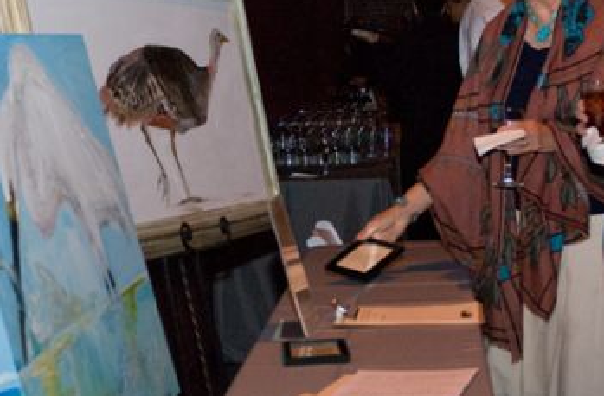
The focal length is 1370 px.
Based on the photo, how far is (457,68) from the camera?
232 inches

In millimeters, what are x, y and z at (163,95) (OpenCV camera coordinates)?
(-325, -240, 3219)

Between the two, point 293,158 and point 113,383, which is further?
point 293,158

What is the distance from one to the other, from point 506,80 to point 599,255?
0.48 meters

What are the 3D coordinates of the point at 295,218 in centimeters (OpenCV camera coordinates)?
(-3, 8, 544)

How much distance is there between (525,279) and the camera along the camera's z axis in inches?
135

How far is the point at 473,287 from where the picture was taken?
11.3 feet

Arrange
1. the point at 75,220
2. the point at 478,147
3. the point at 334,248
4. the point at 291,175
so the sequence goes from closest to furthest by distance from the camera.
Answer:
the point at 75,220, the point at 478,147, the point at 334,248, the point at 291,175

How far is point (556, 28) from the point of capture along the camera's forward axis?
3286 millimetres

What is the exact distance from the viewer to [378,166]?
5610 millimetres

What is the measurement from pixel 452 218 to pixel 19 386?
1998 millimetres

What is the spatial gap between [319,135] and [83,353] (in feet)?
13.1

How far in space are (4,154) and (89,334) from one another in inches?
12.7

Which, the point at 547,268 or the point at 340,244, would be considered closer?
the point at 547,268

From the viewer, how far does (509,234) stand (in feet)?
11.1

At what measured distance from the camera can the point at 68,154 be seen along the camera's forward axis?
6.72 feet

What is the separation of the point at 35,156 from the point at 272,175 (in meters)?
1.70

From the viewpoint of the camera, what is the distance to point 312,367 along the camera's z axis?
8.24 feet

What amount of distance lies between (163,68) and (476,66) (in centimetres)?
81

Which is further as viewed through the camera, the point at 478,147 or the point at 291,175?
the point at 291,175

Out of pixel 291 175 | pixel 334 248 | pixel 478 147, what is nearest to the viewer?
pixel 478 147

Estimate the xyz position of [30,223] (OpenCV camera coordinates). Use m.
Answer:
(-0.35, 0.03, 1.78)

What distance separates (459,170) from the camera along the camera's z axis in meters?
3.45
